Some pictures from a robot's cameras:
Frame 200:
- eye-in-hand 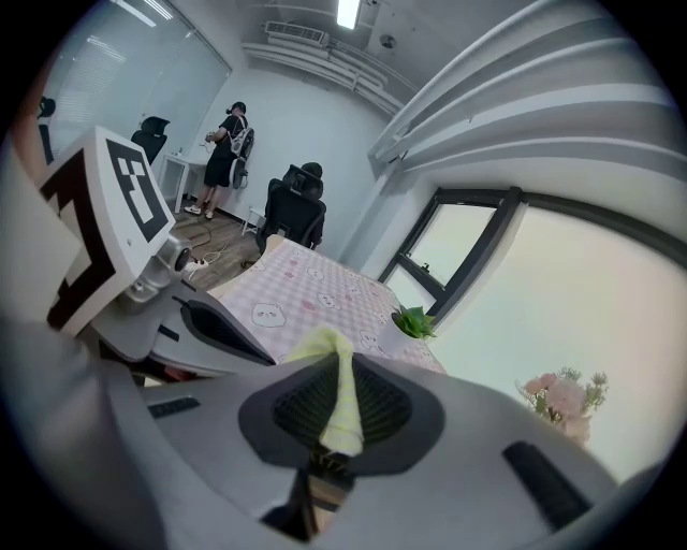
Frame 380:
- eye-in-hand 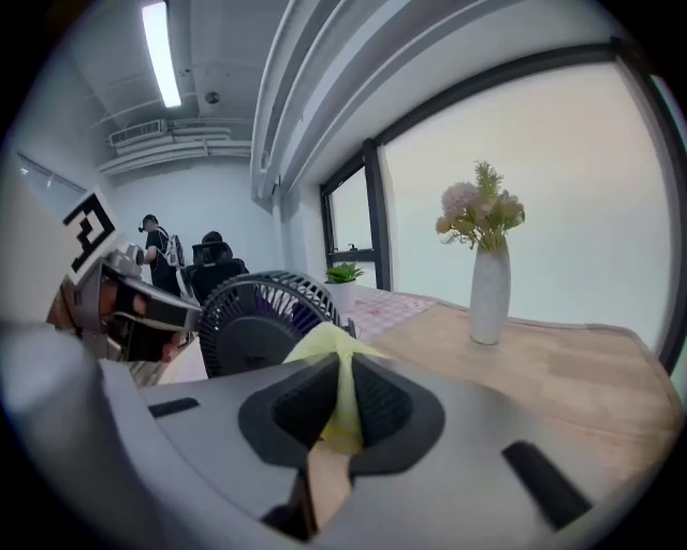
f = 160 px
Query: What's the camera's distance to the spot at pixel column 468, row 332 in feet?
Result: 1.0 feet.
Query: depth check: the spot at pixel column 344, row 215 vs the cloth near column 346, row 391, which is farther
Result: The spot at pixel column 344, row 215.
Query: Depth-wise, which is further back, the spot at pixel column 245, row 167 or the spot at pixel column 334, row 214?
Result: The spot at pixel column 245, row 167.
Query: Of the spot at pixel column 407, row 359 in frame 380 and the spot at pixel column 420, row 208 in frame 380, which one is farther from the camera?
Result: The spot at pixel column 420, row 208 in frame 380.
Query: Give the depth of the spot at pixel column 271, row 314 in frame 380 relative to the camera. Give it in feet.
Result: 0.4 feet.
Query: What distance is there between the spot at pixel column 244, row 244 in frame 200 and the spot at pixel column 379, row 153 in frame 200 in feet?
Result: 7.9 feet.
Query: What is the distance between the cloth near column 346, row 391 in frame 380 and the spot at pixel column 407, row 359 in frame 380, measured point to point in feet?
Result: 0.7 feet.
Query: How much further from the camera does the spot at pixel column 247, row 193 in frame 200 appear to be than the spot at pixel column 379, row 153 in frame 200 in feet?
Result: 1.2 feet.
